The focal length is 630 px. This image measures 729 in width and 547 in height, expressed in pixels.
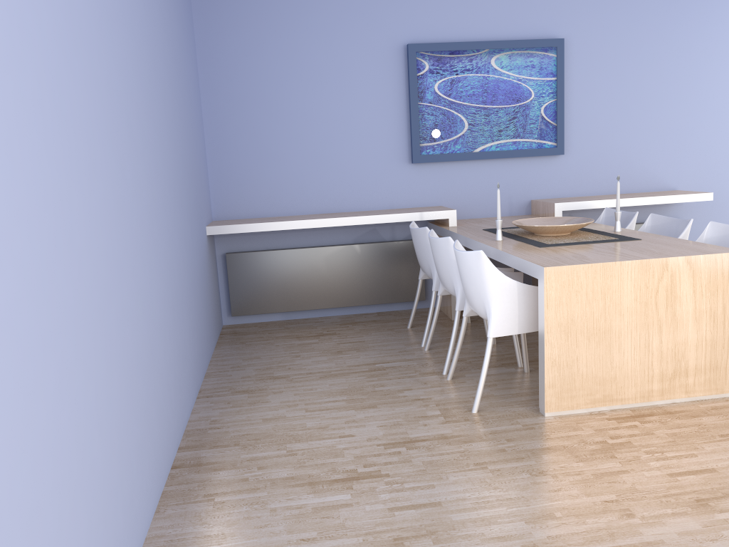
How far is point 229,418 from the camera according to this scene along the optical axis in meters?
3.18

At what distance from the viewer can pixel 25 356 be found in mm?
1332

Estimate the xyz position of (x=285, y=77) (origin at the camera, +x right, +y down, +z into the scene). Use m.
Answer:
(-0.60, -1.49, 4.81)

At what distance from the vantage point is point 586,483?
2.37 metres

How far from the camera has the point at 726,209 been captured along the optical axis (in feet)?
17.9

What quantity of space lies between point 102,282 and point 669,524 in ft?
6.50

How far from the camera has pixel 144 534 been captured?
85.3 inches

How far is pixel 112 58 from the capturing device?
7.33 feet

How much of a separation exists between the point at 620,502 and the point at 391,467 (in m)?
0.87

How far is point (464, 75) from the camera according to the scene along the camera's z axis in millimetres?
4917

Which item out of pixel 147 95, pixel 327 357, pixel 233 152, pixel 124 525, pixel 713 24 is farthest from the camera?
pixel 713 24

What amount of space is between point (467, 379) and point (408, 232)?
1859 mm

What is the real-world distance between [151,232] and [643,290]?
7.32ft

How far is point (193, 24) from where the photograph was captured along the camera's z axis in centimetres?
465

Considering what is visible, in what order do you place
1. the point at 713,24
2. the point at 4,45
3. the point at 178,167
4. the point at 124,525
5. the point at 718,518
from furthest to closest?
the point at 713,24 → the point at 178,167 → the point at 718,518 → the point at 124,525 → the point at 4,45

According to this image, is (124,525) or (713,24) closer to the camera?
(124,525)

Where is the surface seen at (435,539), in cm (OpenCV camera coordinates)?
(23, 88, 208)

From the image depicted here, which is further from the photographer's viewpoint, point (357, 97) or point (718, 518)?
point (357, 97)

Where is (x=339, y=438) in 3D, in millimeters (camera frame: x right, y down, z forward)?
(-112, 752, 2880)

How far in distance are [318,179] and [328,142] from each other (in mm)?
303

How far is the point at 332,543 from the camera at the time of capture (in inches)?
82.2

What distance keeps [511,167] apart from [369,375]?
238 centimetres

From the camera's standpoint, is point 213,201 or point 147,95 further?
point 213,201
